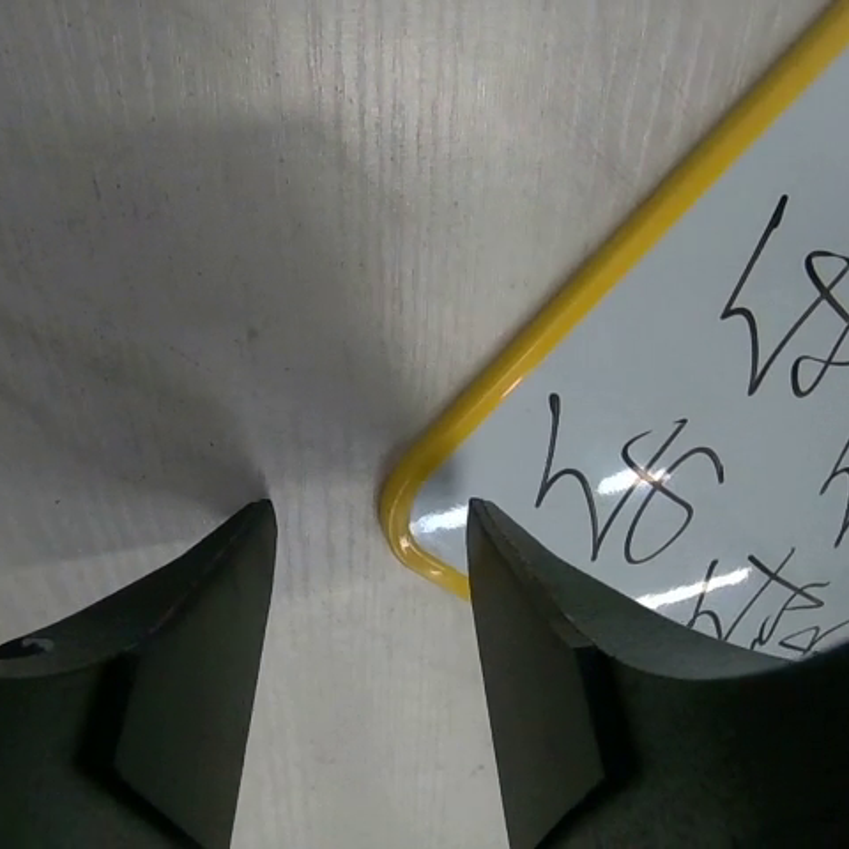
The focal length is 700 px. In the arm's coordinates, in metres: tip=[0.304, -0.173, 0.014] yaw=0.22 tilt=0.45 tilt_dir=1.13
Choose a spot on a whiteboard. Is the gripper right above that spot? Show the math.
Whiteboard: at (726, 407)
Spot straight below the gripper: (359, 497)
Error right in the image ≈ 0.095 m
Error up in the image ≈ 0.009 m
Image right, in the arm's axes = (cos(yaw), sin(yaw)) = (cos(0.22), sin(0.22)) = (0.976, 0.218)
Image up, in the arm's axes = (-sin(yaw), cos(yaw)) = (-0.218, 0.976)
Move = error right × image right + error up × image up = 0.095 × (0.976, 0.218) + 0.009 × (-0.218, 0.976) = (0.091, 0.029) m
New position = tip + move = (0.304, -0.173) + (0.091, 0.029) = (0.395, -0.144) m
Distance to move = √(0.091² + 0.029²) = 0.096 m
Lined up (within 0.02 m)? 0.096 ≥ 0.02, so no
